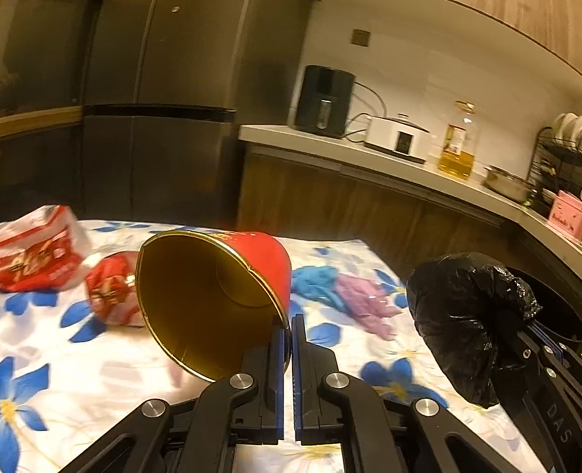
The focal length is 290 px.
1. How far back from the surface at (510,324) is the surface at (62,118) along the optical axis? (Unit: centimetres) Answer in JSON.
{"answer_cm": 70.2}
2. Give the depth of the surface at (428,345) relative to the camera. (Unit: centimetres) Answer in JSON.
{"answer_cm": 17.4}
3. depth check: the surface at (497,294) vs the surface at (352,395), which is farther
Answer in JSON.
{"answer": "surface at (497,294)"}
